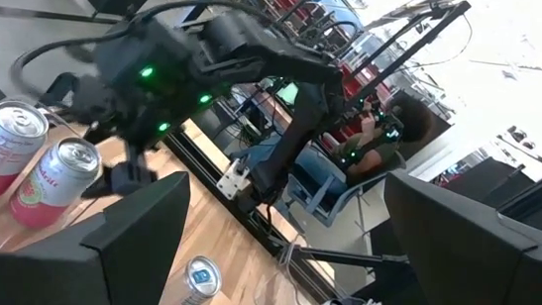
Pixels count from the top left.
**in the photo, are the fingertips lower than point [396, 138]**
Yes.

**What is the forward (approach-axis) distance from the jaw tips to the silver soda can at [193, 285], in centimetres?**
Approx. 19.9 centimetres.

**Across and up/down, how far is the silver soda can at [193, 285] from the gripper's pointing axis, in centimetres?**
Go 9.3 centimetres to the left and 24.9 centimetres down.

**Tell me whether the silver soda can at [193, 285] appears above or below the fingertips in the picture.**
In the picture, the silver soda can at [193, 285] is below the fingertips.

